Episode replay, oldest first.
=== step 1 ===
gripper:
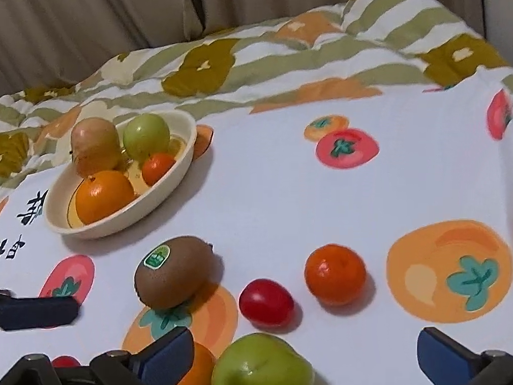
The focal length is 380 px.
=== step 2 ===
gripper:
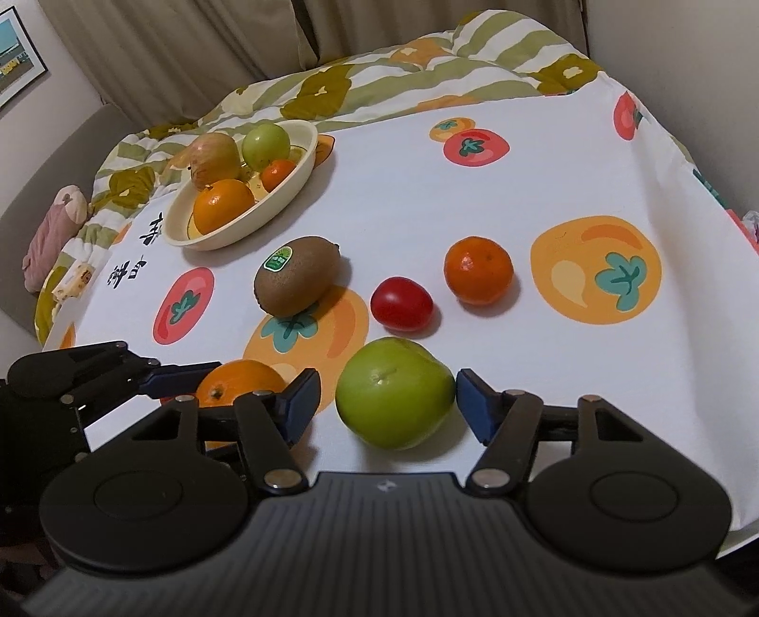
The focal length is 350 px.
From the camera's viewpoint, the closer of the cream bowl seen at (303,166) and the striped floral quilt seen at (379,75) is the cream bowl.
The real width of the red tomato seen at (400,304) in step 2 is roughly 0.04 m.
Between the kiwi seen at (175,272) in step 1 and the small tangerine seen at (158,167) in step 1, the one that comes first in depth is the kiwi.
